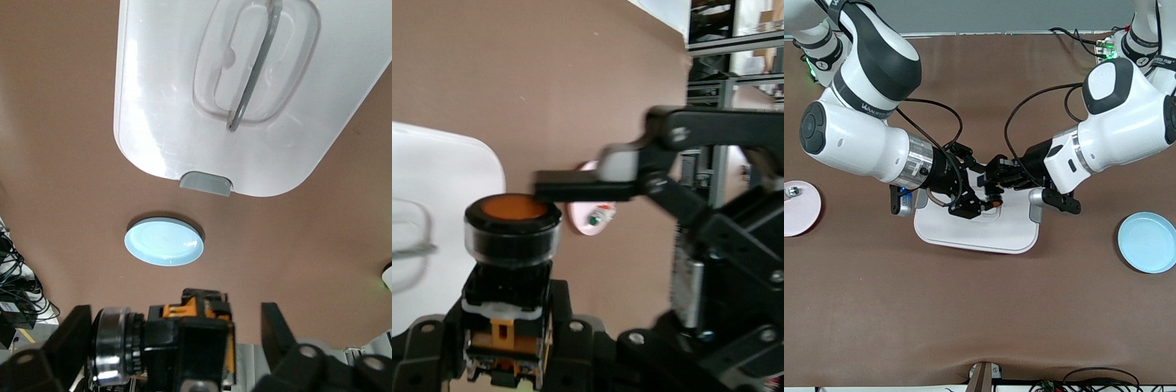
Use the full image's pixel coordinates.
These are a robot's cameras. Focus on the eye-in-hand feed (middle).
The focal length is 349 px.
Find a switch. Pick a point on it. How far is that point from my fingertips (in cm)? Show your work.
Where the fingertips would meet: at (515, 312), depth ≈ 16.4 cm
Switch: at (512, 217), depth ≈ 11.8 cm
Ahead = object depth - fingertip depth = 11.8 - 16.4 = -4.6 cm
Right of the fingertips ≈ 0.2 cm
Down from the fingertips ≈ -5.0 cm
Straight-line distance = √(ahead² + right² + down²) = √((-4.6)² + 0.2² + (-5.0)²) = 6.8 cm
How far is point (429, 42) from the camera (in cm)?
50.8
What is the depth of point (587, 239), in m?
0.87
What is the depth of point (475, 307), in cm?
12.2
